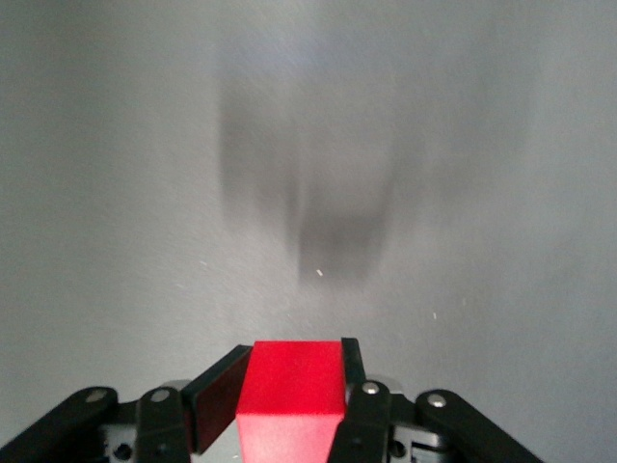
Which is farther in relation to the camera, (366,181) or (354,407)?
(366,181)

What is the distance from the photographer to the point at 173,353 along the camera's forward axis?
223 millimetres

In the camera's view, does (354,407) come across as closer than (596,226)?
Yes

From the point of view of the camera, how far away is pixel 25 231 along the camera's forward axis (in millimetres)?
202

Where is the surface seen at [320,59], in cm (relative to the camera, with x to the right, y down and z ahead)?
(0.4, -8.0, 17.2)

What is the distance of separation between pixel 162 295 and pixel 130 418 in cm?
11.3

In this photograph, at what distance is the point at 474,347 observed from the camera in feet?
0.707

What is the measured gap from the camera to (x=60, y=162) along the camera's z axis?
0.624 feet

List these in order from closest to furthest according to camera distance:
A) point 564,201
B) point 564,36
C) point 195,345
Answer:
point 564,36 < point 564,201 < point 195,345

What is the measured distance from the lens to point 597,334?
0.690 feet

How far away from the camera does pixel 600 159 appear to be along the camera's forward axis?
182 millimetres

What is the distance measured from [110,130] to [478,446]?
7.81 inches

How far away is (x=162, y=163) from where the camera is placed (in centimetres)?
18.9

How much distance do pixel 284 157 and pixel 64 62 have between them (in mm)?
114

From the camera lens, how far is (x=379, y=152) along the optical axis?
0.184 m

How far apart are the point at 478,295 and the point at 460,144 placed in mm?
84

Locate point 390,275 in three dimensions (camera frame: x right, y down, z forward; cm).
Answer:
(4.3, 2.3, 20.3)

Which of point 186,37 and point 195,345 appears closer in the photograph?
point 186,37

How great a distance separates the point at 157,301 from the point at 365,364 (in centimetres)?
12.7

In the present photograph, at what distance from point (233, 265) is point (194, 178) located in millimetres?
51

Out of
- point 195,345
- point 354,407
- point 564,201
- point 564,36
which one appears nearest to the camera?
point 354,407

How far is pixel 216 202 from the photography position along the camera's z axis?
0.637ft

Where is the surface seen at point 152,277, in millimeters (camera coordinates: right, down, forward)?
(-88, 25, 208)
